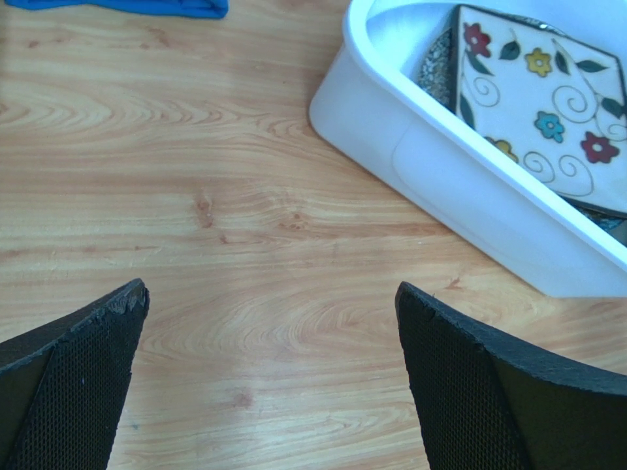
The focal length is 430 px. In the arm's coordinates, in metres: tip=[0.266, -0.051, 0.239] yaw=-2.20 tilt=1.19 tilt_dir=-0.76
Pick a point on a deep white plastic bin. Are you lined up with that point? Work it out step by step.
Deep white plastic bin: at (375, 115)
Going straight down, the gripper lands at: (185, 335)
Gap right in the picture ≈ 0.136 m
Gap up in the picture ≈ 0.184 m
Picture right, in the arm's axes = (cos(yaw), sin(yaw)) = (cos(-2.20), sin(-2.20)) = (-0.589, -0.808)
Picture up, in the arm's axes = (-sin(yaw), cos(yaw)) = (0.808, -0.589)
Move = gap right × picture right + gap up × picture up = 0.136 × (-0.589, -0.808) + 0.184 × (0.808, -0.589) = (0.069, -0.218) m
Goal = tip + move = (0.266, -0.051) + (0.069, -0.218) = (0.335, -0.269) m
Length of the move = √(0.069² + (-0.218)²) = 0.229 m
Lined up (within 0.02 m)? 0.229 ≥ 0.02, so no
